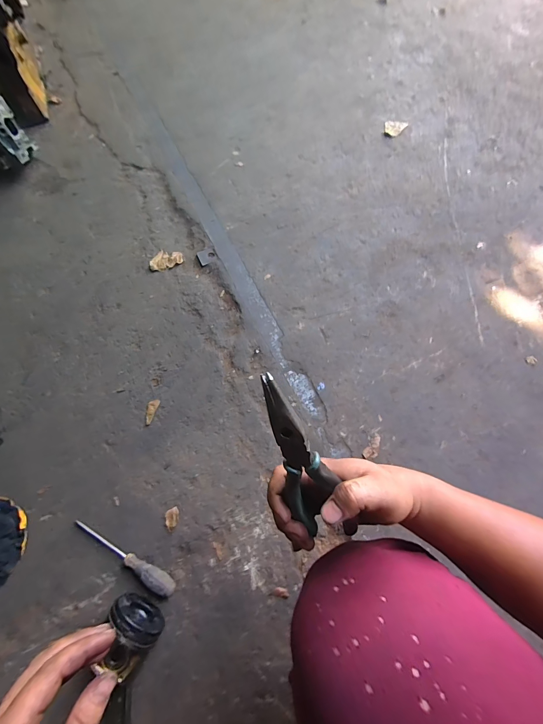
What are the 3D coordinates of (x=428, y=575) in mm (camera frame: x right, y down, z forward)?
(136, 186, 268)

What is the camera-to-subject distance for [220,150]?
1.047 meters

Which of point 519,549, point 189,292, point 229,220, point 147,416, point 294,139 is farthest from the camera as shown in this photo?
point 294,139

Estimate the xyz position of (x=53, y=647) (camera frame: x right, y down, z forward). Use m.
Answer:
(-0.177, 0.231, 0.248)

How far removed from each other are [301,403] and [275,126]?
1.028m

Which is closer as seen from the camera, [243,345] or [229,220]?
[243,345]

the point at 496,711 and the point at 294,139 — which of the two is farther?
the point at 294,139

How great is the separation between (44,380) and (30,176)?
29.50 inches

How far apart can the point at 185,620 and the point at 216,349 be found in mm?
544

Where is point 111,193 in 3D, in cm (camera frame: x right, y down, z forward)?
(-50.3, -52.9, 99.1)

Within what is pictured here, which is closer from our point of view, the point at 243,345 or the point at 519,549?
the point at 519,549

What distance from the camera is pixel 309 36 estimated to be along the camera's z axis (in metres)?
1.408

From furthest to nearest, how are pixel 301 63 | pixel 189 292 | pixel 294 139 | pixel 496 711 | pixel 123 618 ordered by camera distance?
pixel 301 63
pixel 294 139
pixel 189 292
pixel 123 618
pixel 496 711

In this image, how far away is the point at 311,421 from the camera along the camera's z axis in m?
0.680

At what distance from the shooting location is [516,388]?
0.717 metres

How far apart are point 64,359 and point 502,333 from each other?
3.611 feet

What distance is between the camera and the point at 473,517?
0.285 meters

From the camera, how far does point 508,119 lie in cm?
116.9

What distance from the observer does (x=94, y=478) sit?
0.662m

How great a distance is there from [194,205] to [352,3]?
60.67 inches

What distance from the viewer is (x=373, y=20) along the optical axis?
1468 mm

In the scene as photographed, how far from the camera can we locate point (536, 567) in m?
0.265

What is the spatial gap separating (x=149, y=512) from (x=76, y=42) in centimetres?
188.3
